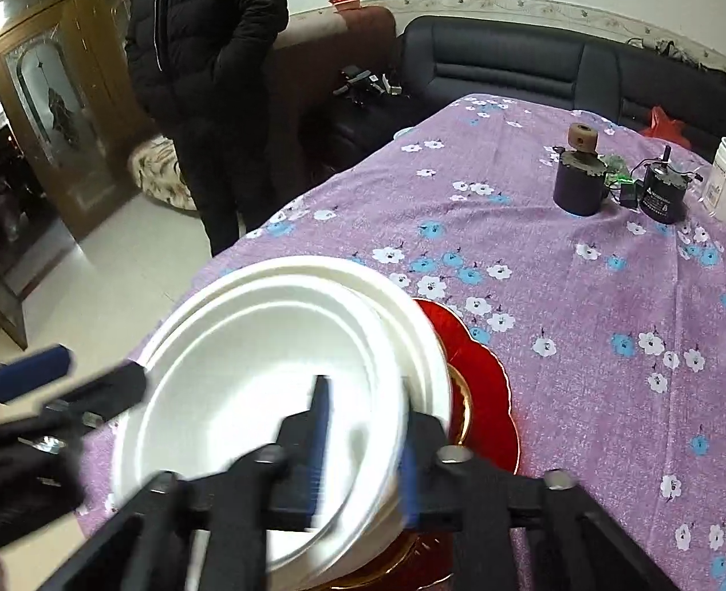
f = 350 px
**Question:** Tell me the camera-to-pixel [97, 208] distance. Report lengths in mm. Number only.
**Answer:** 2211

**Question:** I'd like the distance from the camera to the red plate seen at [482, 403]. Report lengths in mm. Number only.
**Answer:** 169

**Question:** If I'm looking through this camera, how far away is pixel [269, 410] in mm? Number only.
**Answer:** 150

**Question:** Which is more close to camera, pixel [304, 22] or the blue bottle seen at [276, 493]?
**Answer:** Not in view

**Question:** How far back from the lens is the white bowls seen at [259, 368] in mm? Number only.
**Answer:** 159

